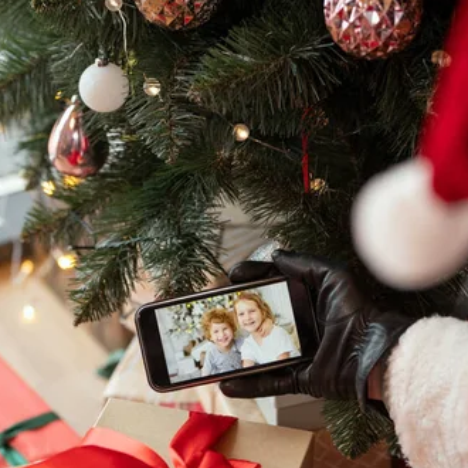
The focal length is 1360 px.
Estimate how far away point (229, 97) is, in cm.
101.2
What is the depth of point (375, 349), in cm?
102.1
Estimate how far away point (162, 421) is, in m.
1.062
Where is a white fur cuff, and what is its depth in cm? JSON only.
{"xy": [444, 406], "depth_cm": 95.4}
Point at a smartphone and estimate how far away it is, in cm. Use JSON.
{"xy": [226, 333], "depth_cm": 107.4}
